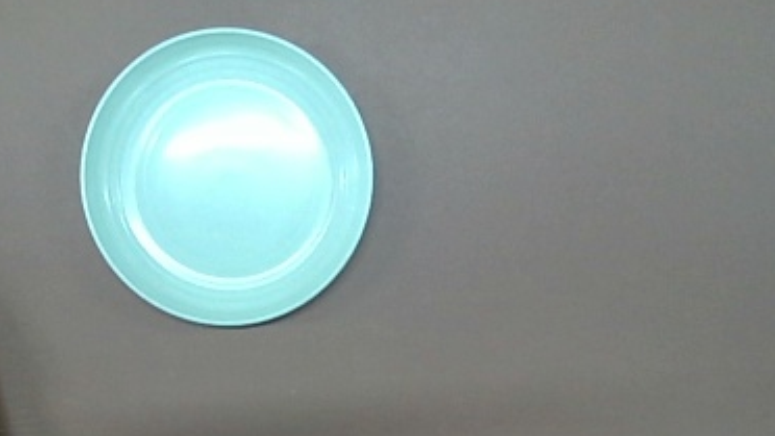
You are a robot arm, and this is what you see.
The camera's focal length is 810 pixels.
What would you say the width of the plate at (x=226, y=161) is?
a. 38.4 cm
b. 19.6 cm
b.
